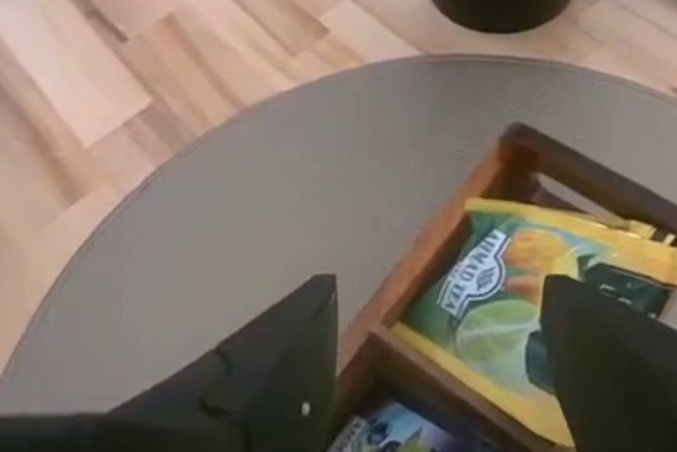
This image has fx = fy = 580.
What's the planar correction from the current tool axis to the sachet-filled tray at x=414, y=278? 0.3 cm left, 3.6 cm down.
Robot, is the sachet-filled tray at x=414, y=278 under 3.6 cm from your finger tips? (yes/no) No.
